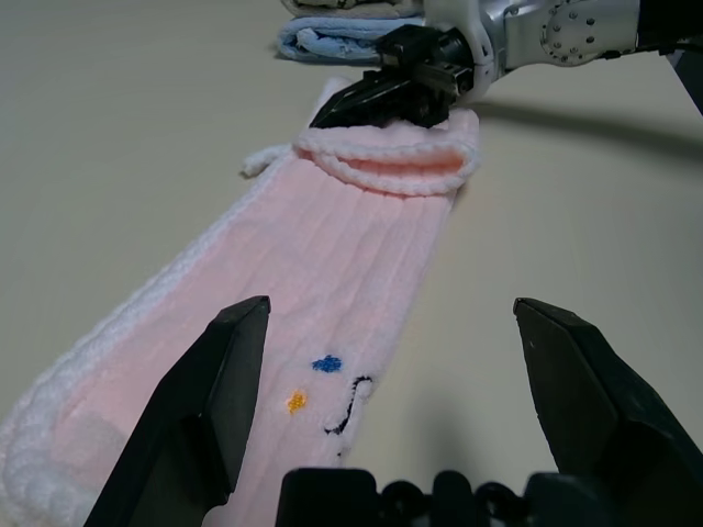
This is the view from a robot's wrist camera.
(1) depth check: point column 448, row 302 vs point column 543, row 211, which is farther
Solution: point column 543, row 211
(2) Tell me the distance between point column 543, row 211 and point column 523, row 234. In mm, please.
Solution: 32
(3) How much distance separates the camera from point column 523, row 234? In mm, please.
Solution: 260
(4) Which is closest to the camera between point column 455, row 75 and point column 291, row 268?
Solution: point column 291, row 268
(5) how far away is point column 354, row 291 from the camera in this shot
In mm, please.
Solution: 212
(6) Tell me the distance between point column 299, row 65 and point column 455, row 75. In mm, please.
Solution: 244
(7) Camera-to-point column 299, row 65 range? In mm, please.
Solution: 469
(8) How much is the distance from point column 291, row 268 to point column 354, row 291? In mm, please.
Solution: 35
